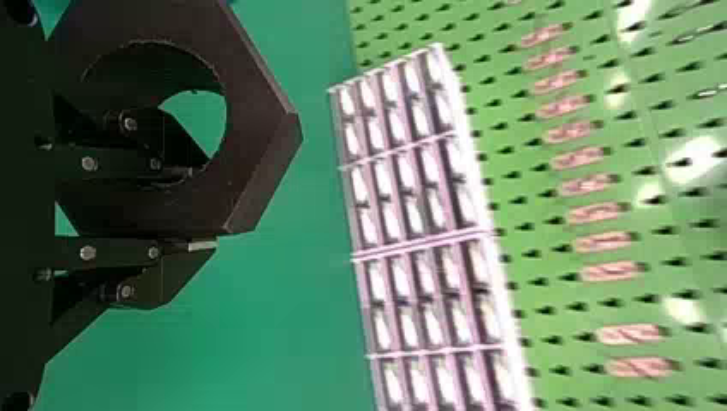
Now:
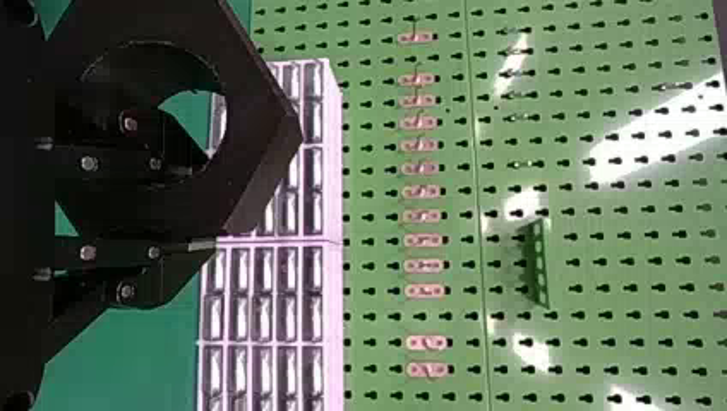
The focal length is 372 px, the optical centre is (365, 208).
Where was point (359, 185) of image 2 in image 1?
[499, 168]
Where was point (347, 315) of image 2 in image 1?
[518, 313]
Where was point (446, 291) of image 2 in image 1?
[640, 269]
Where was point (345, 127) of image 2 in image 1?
[470, 111]
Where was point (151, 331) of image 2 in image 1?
[327, 347]
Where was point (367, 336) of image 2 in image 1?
[547, 333]
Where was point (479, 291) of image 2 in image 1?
[687, 263]
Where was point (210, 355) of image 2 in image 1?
[382, 368]
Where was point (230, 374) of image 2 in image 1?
[407, 386]
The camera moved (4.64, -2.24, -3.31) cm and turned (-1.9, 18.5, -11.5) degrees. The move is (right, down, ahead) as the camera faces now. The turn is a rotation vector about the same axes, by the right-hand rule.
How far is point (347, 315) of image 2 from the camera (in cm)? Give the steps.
Same point in image 1: (518, 313)
Lens distortion: small
Without the rotation = (518, 313) rotated by (1.9, -18.5, 11.5) degrees = (370, 308)
Disparity in x = 370 - 347 = 23 px
Pixels from centre = 370 - 365 = 5 px
Depth = (focal length · move right - pixels from centre · move ahead) / disparity = (372 · 4.64 - 5 · (-3.31)) / 23 = (1726.08 - (-16.55)) / 23 = 1742.63 / 23 = 75.8 cm
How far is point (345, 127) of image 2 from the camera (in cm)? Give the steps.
Same point in image 1: (470, 111)
Lens distortion: small
Without the rotation = (470, 111) rotated by (1.9, -18.5, 11.5) degrees = (366, 113)
Disparity in x = 366 - 345 = 21 px
Pixels from centre = 366 - 365 = 1 px
Depth = (focal length · move right - pixels from centre · move ahead) / disparity = (372 · 4.64 - 1 · (-3.31)) / 21 = (1726.08 - (-3.31)) / 21 = 1729.39 / 21 = 82.4 cm
